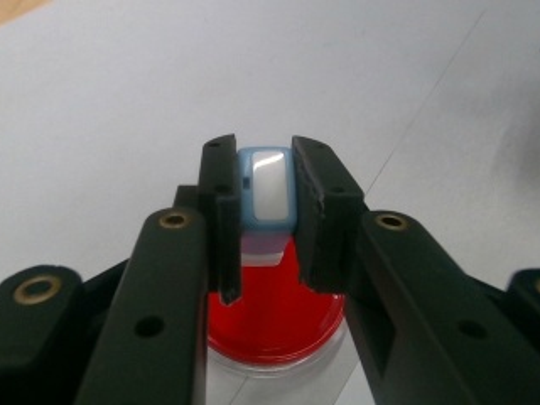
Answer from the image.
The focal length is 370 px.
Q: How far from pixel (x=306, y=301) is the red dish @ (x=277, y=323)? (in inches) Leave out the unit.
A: 0.6
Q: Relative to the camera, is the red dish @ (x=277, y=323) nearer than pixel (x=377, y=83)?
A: yes
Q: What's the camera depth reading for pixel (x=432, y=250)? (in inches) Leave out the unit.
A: 2.8
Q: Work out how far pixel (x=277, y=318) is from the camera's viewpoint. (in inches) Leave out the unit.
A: 6.0
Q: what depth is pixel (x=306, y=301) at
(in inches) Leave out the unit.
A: 6.2
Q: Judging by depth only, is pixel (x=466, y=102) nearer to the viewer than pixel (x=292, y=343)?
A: no
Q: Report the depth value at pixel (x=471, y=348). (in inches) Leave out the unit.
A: 2.0
